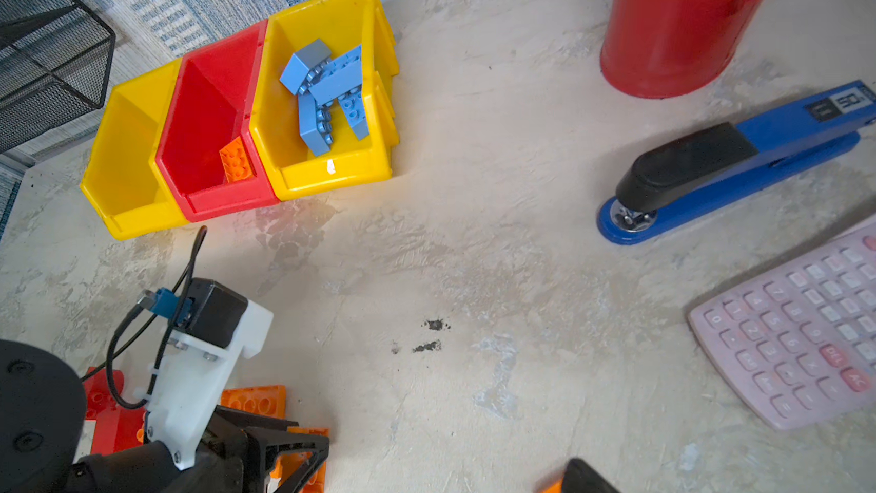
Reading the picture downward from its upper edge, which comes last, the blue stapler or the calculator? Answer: the calculator
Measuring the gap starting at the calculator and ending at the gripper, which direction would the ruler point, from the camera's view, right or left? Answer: left
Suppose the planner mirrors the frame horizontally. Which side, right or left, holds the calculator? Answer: left
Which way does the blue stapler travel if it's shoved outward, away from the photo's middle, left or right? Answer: right
